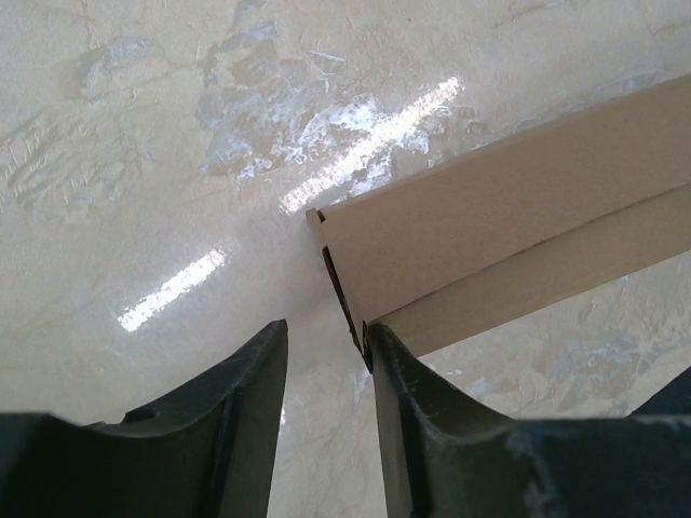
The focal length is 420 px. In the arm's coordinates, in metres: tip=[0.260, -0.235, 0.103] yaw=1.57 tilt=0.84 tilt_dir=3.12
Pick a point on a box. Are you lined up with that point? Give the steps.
Box: pixel (445, 254)
Spot straight below the gripper: (330, 304)
Offset right in the image ≈ 0.040 m
Offset up in the image ≈ 0.028 m
Image right, in the arm's axes = (cos(yaw), sin(yaw)) = (cos(1.57), sin(1.57)) = (0.001, 1.000)
Image up, in the arm's axes = (-sin(yaw), cos(yaw)) = (-1.000, 0.001)
Move = offset right · image right + offset up · image up = 0.040 · (0.001, 1.000) + 0.028 · (-1.000, 0.001) = (-0.028, 0.040) m
New position = tip + move = (0.260, -0.235) + (-0.028, 0.040) = (0.232, -0.195) m
Distance to move = √((-0.028)² + 0.040²) = 0.049 m
Lined up (within 0.02 m)? 0.049 ≥ 0.02, so no
